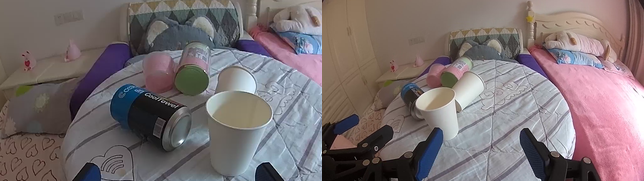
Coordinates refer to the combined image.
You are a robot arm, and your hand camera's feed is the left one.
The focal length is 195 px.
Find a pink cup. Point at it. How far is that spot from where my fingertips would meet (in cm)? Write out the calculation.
Where the fingertips would meet: at (176, 159), depth ~ 13.1 cm
Pink cup: at (157, 69), depth ~ 35.6 cm
Ahead = object depth - fingertip depth = 35.6 - 13.1 = 22.5 cm
Right of the fingertips ~ -3.5 cm
Down from the fingertips ~ -11.0 cm
Total distance = sqrt(ahead**2 + right**2 + down**2) = sqrt(22.5**2 + (-3.5)**2 + (-11.0)**2) = 25.3 cm
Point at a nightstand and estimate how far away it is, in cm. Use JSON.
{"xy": [51, 69], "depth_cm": 114.7}
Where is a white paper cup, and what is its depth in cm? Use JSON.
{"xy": [238, 131], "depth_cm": 17.3}
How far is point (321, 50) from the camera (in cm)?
91.5
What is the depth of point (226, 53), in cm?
52.4
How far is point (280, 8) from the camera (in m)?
1.107
